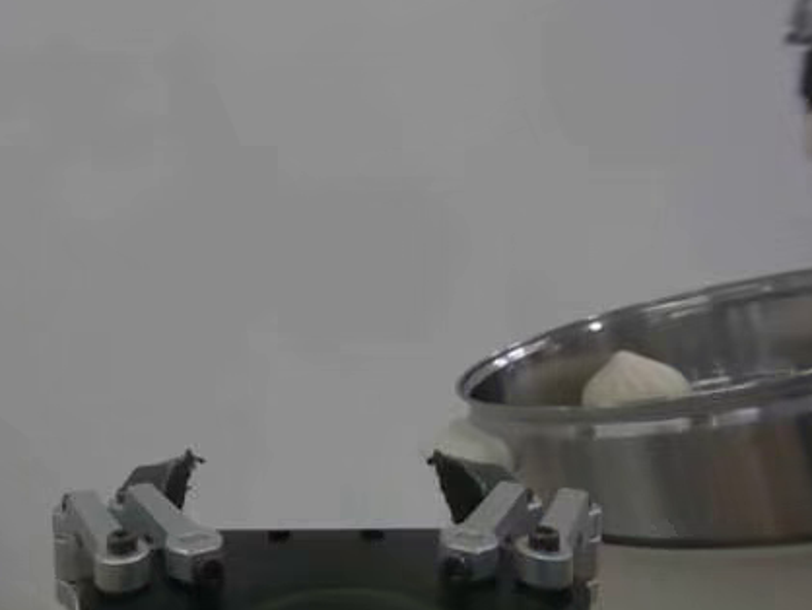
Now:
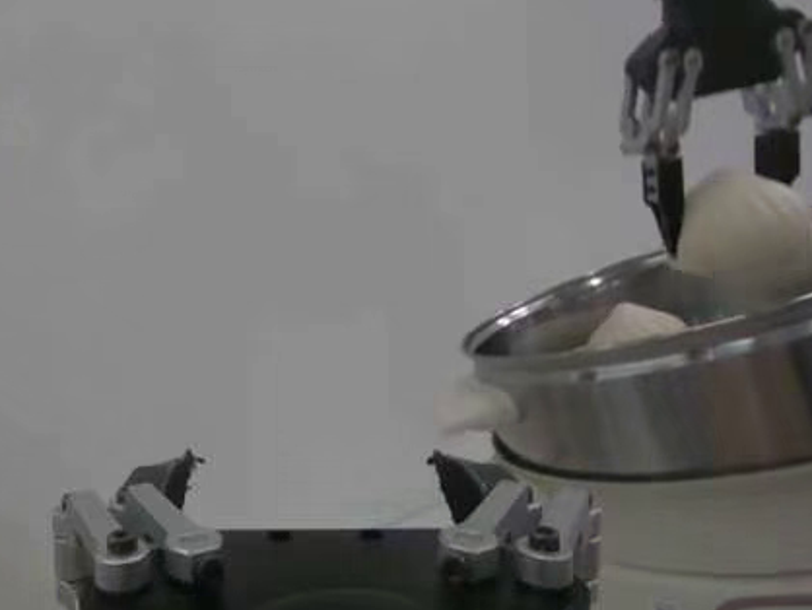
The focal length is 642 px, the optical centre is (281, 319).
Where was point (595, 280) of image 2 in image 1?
[596, 325]
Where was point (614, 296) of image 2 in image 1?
[615, 342]
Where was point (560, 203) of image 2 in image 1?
[561, 239]
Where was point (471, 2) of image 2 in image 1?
[482, 33]
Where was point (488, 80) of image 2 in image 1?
[495, 112]
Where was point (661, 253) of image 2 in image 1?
[667, 301]
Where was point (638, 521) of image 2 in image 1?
[630, 585]
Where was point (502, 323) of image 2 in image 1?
[498, 364]
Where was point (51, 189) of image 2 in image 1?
[45, 196]
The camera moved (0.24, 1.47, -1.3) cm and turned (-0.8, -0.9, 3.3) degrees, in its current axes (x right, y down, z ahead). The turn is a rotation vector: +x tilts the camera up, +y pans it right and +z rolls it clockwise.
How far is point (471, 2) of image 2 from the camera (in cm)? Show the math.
Same point in image 1: (482, 33)
Lens distortion: small
With the camera's turn undone = (482, 33) rotated by (0.8, 0.9, -3.3) degrees = (477, 9)
Parallax in y = 9 - 2 = 7 px, too small to triangulate
Estimated depth ≈ 69.7 cm
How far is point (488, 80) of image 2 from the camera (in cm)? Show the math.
Same point in image 1: (495, 112)
Lens distortion: small
With the camera's turn undone = (495, 112) rotated by (0.8, 0.9, -3.3) degrees = (495, 89)
Parallax in y = 89 - 80 = 9 px, too small to triangulate
Estimated depth ≈ 70.8 cm
